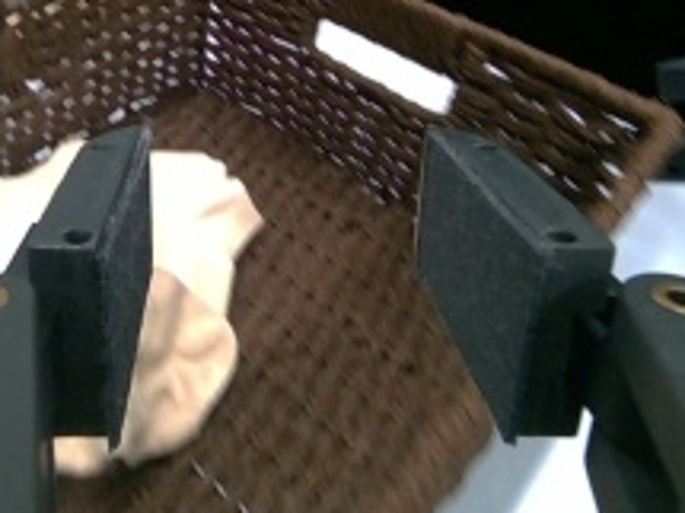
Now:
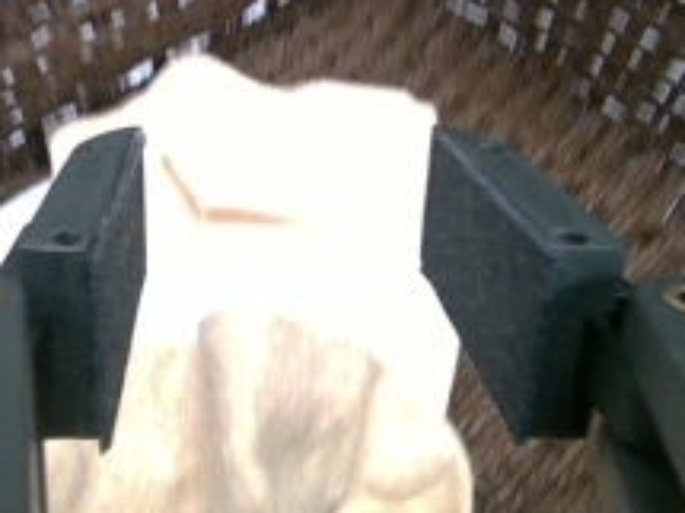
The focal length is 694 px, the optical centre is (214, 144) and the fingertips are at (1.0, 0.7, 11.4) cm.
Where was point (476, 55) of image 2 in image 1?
[256, 134]
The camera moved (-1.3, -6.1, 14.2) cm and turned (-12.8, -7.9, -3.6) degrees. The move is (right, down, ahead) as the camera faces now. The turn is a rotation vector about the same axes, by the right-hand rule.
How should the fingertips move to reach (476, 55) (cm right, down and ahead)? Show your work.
In image 1: (256, 134)
Lens distortion: small
Without the rotation = (256, 134) rotated by (12.8, 7.9, 3.6) degrees = (362, -20)
Disparity in x = 362 − 476 = -114 px
Pixels from centre = 362 − 214 = 148 px
Depth = (focal length × move right − pixels from centre × move ahead) / disparity = (694 × (-1.3) − 148 × 14.2) / (-114) = (-902.2 − 2101.6) / (-114) = -3003.8 / (-114) = 26.3 cm
Right of the camera = (x − centre x) × depth / focal length = (476 − 214) × 26.3 / 694 = 9.9 cm
Down from the camera = (y − centre y) × depth / focal length = (55 − 144) × 26.3 / 694 = -3.4 cm
From the fingertips = (right, down, depth) − fingertips = (9.9, -3.4, 26.3) − (1.0, 0.7, 11.4) = (8.9, -4.1, 14.9) cm
Would closing now pinch that exact spot? no
